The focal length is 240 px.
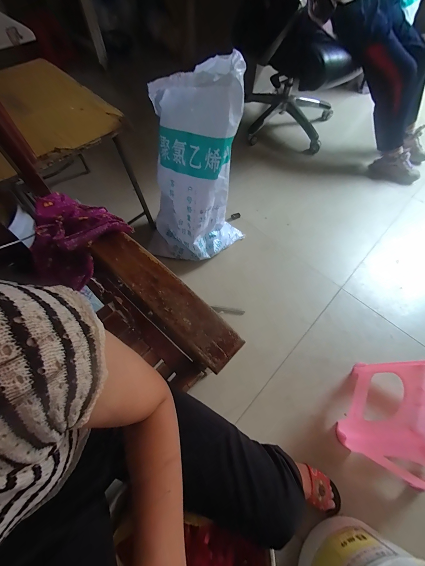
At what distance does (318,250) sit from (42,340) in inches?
46.29

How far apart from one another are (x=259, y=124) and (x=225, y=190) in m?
0.821

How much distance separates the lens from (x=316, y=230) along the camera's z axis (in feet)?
3.961

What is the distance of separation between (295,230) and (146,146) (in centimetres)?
113.6

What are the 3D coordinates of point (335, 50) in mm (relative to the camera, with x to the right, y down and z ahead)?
(555, -1052, 1086)

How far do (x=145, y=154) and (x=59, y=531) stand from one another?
1789 mm

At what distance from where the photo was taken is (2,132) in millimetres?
459

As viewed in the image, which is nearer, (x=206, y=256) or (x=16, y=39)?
(x=16, y=39)

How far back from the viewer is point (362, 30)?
105.1 centimetres

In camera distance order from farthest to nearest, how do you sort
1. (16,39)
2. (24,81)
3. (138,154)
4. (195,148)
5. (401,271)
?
(138,154), (401,271), (24,81), (195,148), (16,39)

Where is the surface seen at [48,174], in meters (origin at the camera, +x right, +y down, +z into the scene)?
(-0.797, -0.529, 1.169)

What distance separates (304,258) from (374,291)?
32.0cm

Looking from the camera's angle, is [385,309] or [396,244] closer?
[385,309]

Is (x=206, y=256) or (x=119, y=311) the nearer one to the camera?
(x=119, y=311)

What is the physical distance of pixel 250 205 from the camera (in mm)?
1234

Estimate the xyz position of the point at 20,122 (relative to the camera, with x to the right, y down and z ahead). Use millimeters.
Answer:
(-604, -506, 756)

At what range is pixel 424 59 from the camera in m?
1.128

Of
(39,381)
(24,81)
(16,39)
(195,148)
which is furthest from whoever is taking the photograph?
(24,81)

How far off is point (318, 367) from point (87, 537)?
786 millimetres

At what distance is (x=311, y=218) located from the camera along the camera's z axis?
1.251 m

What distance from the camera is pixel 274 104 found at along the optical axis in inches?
56.90

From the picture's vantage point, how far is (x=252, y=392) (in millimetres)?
839

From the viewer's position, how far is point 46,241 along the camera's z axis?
54.3 centimetres
